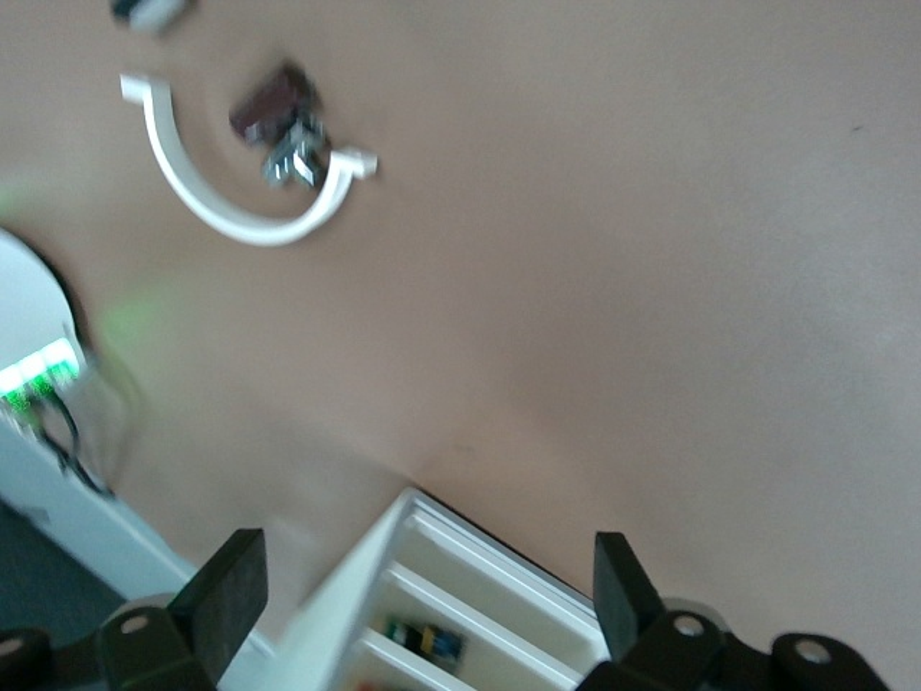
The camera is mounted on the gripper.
<question>Left or right: which way must the jaws travel to line up with the button at (420, 641)? Use a full sentence.</question>
<answer>The button at (420, 641) is positioned to the gripper's left.</answer>
<question>Along the approach direction, how far must the gripper still advance to reach the button at (420, 641)? (Unit: centimeters) Use a full sentence.</question>
<answer>The approach-axis offset between the TCP and the button at (420, 641) is 34.7 cm.</answer>
